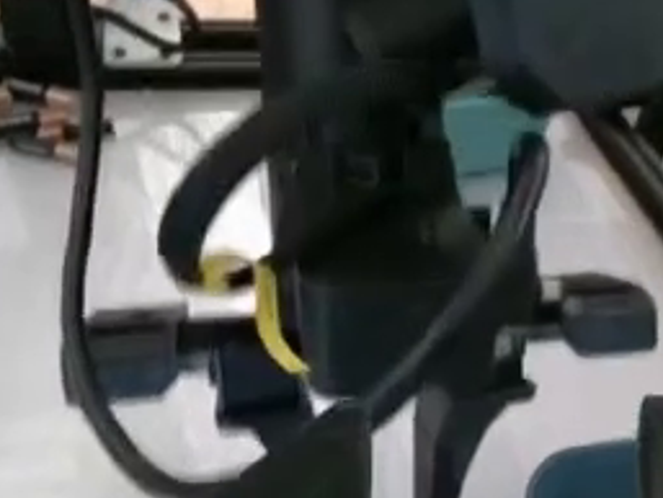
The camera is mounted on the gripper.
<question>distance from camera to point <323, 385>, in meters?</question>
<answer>Approx. 0.216 m</answer>
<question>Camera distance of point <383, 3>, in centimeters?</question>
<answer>Approx. 20.6 cm</answer>
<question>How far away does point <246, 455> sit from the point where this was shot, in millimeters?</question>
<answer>Approx. 359 mm</answer>
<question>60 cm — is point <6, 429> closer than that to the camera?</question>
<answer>Yep</answer>
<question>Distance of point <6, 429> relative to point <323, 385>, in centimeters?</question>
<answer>Approx. 20.6 cm</answer>
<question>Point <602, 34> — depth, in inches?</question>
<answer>Approx. 7.4 in</answer>
